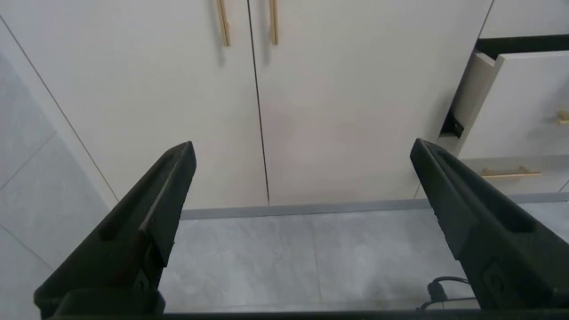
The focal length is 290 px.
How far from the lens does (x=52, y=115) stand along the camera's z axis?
0.575m

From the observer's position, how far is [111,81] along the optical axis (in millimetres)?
537

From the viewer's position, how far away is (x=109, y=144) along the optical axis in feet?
2.079

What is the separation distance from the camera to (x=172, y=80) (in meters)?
0.544

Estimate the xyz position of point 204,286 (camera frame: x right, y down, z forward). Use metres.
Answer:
(-0.218, 0.322, 0.747)

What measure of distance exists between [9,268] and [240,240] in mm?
493

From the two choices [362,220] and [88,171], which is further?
[362,220]

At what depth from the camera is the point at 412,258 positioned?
2.609ft

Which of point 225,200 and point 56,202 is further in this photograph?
point 225,200

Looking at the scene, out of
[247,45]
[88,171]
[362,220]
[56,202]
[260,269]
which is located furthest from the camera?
[362,220]

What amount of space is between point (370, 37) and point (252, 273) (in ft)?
2.053

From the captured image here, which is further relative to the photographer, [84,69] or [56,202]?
[56,202]

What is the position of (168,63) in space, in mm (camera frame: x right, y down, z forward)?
(-217, -182, 522)

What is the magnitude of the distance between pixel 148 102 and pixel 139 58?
0.092m

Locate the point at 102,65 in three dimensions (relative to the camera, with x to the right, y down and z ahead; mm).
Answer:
(-336, -178, 516)

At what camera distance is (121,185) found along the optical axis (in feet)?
2.356

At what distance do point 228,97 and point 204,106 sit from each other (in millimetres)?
56

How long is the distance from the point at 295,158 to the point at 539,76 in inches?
19.21

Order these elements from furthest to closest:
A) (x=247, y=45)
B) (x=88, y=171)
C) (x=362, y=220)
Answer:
(x=362, y=220) > (x=88, y=171) > (x=247, y=45)

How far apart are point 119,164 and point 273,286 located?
0.485m

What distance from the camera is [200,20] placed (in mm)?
475

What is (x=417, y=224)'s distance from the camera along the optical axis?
86.4cm

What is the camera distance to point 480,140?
612mm
